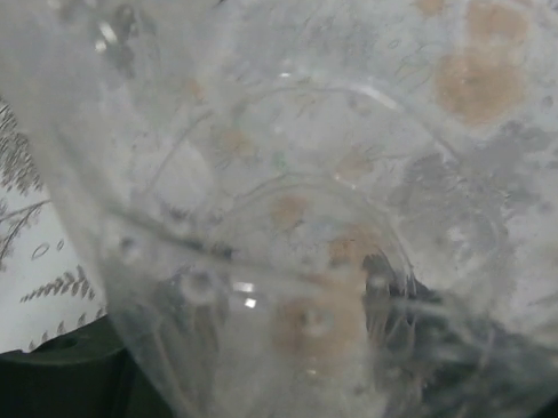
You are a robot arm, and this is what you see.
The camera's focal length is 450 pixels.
By my estimate, the spot at pixel x=431, y=281 is 7.9 inches from the camera.
In this image, the depth of the spot at pixel x=464, y=289 is roughly 7.9 inches.
Looking through the camera, the spot at pixel x=367, y=137 is about 8.6 inches away.
The estimated depth of the spot at pixel x=108, y=248 from the camera is 8.2 inches.
